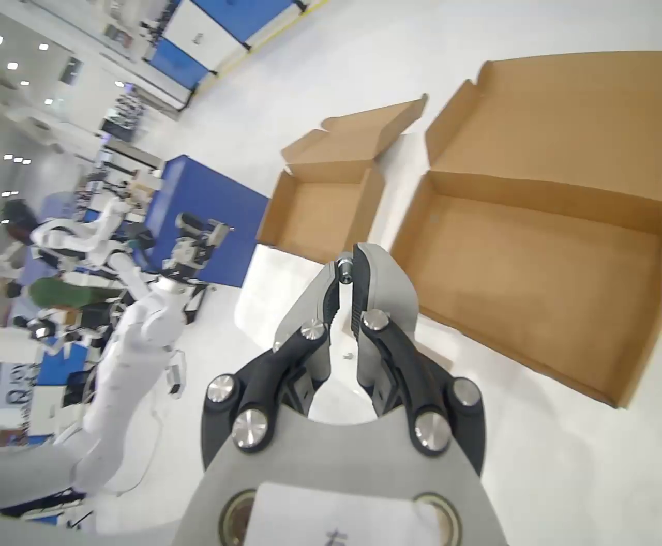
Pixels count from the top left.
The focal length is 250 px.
closer to viewer the small bolt seen at (346, 270) vs the point at (202, 238): The small bolt seen at (346, 270).
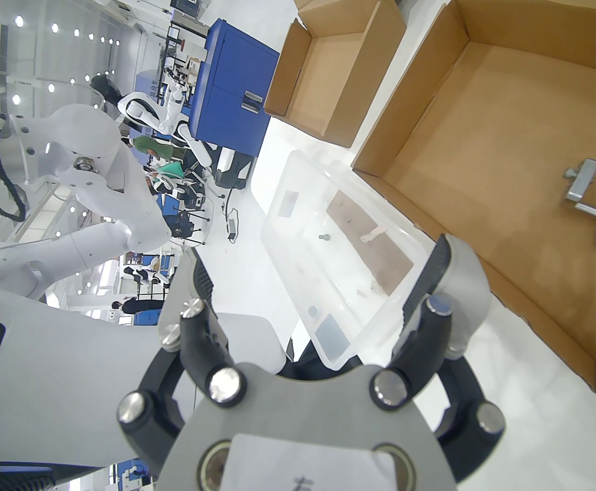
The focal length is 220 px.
closer to viewer the point at (376, 275) vs the small bolt seen at (323, 236): The point at (376, 275).
